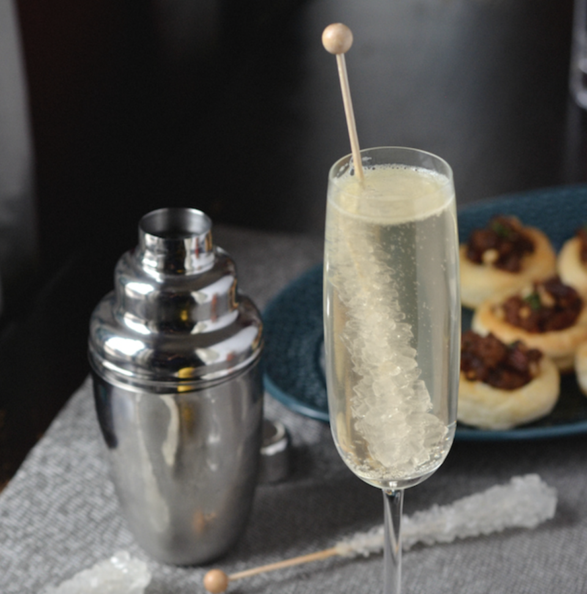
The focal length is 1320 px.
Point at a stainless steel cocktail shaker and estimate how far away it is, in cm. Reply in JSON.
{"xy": [180, 389], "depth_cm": 60.6}
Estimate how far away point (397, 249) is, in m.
0.515
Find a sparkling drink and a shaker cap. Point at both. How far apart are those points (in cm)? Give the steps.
Sparkling drink: pixel (392, 318), depth ~ 52.5 cm
Shaker cap: pixel (175, 309), depth ~ 60.7 cm
Difference across the image ~ 9.4 cm
Depth difference = 60.7 - 52.5 = 8.2 cm
Distance = sqrt(difference across the image**2 + depth difference**2) = sqrt(9.4**2 + 8.2**2) = 12.5 cm
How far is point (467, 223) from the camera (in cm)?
95.2
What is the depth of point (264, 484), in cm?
70.7
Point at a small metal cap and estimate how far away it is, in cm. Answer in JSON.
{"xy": [274, 452], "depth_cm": 70.0}
